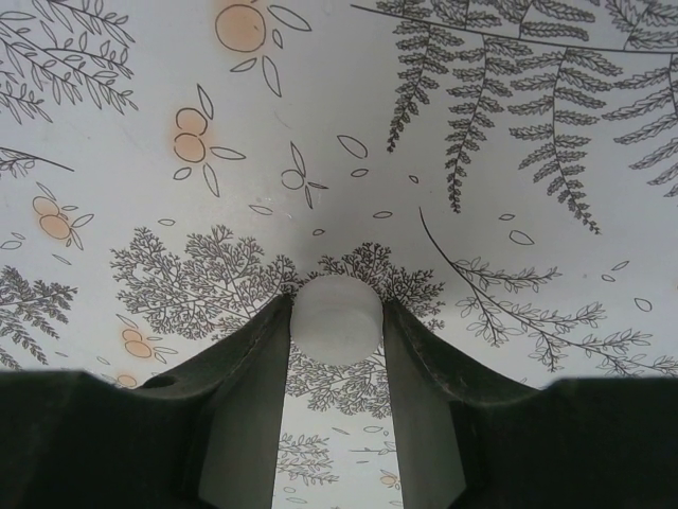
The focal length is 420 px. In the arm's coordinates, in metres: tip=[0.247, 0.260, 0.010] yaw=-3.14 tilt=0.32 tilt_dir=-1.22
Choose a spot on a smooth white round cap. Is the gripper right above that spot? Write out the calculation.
Smooth white round cap: at (337, 315)
Where the gripper would land: (336, 306)
Error right in the picture: about 0.001 m
Error up in the picture: about 0.005 m, after correcting for the viewing angle (in raw pixels, the point is below the landing spot)
Picture right, in the arm's axes = (cos(yaw), sin(yaw)) = (cos(-3.14), sin(-3.14)) = (-1.000, -0.002)
Picture up, in the arm's axes = (-sin(yaw), cos(yaw)) = (0.002, -1.000)
Move = error right * picture right + error up * picture up = 0.001 * (-1.000, -0.002) + 0.005 * (0.002, -1.000) = (-0.001, -0.005) m
Target = tip + move = (0.247, 0.260) + (-0.001, -0.005) = (0.246, 0.255) m
Distance to move = sqrt((-0.001)^2 + (-0.005)^2) = 0.005 m
Lined up (within 0.02 m)? 0.005 < 0.02, so yes
